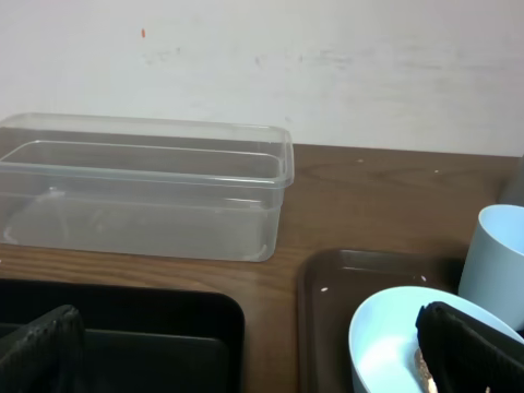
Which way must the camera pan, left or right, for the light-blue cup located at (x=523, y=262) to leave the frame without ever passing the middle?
left
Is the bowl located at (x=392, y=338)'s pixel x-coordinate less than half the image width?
no
